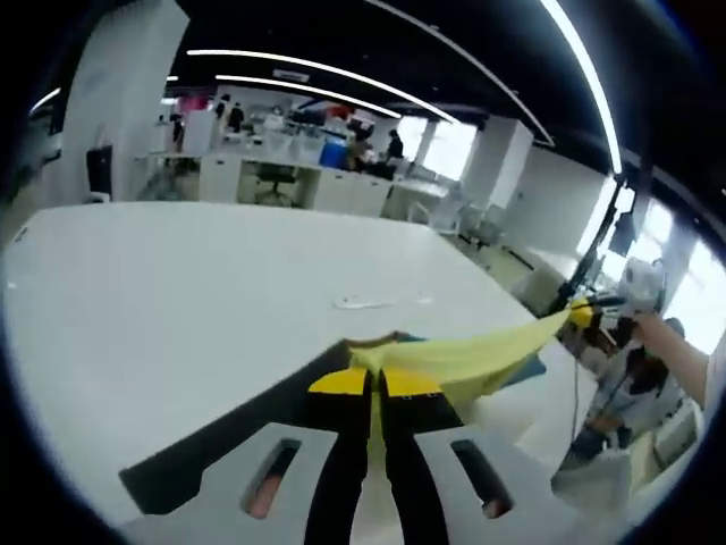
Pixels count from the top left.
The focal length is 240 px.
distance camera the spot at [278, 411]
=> 0.9 ft
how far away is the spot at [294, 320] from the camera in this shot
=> 1.5 ft
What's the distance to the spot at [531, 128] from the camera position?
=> 11.5 ft
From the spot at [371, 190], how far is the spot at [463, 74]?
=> 9.4 ft
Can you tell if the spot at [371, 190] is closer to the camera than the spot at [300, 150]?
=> No
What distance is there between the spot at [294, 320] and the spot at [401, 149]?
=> 15.8 ft
